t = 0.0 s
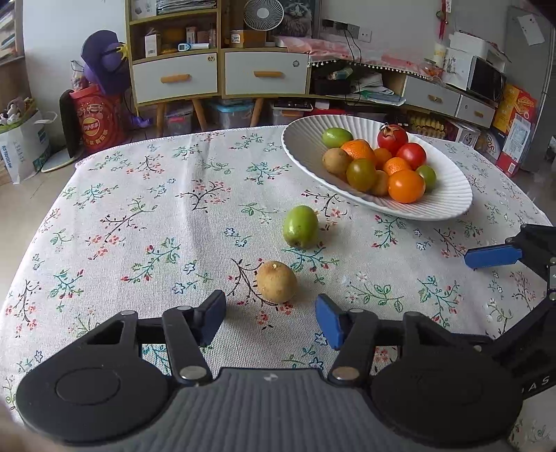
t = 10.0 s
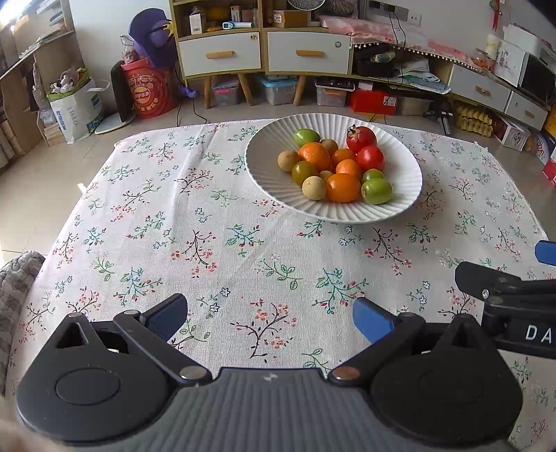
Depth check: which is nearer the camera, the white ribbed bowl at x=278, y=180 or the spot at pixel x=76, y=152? The white ribbed bowl at x=278, y=180
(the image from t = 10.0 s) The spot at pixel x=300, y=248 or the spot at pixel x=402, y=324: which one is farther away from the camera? The spot at pixel x=300, y=248
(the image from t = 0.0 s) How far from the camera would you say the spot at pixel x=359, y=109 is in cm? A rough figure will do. Roughly 113 cm
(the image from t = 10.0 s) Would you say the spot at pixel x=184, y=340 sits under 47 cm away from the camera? Yes
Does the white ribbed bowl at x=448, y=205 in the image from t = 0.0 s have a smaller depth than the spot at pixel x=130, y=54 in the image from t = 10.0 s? Yes
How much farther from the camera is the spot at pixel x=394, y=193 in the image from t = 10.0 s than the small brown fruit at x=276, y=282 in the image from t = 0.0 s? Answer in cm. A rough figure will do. 11 cm
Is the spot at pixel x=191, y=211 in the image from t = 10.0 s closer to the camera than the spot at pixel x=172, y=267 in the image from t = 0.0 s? No
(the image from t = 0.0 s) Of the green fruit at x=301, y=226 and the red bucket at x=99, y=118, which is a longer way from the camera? The red bucket
